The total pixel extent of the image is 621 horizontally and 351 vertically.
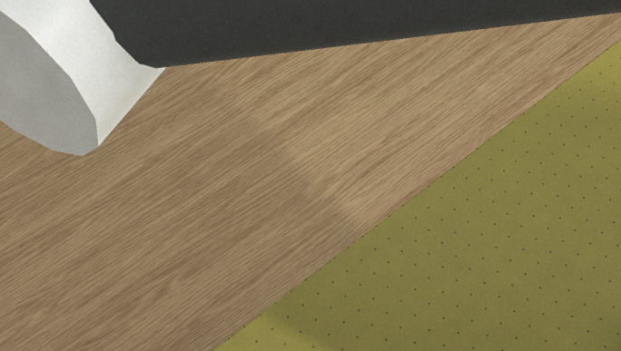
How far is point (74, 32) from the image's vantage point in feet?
0.92

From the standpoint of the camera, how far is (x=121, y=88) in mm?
306

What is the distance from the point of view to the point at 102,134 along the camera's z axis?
315 mm

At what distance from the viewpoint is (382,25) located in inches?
9.83

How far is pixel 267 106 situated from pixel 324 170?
0.23 metres

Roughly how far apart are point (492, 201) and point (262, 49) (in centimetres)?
41.0

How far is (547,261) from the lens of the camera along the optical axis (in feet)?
2.01

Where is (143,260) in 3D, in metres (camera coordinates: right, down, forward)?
(-0.357, 0.183, 1.539)

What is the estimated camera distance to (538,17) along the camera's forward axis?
0.24 metres

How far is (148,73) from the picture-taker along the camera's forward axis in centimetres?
32.6

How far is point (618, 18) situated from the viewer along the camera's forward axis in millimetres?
1931

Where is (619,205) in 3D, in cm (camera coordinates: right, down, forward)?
(27.0, 2.6, 64.2)

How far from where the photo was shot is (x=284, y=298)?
1.942 feet

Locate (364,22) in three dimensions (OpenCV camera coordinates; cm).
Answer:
(1.9, -5.3, 24.9)

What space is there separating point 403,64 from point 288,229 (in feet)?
1.82
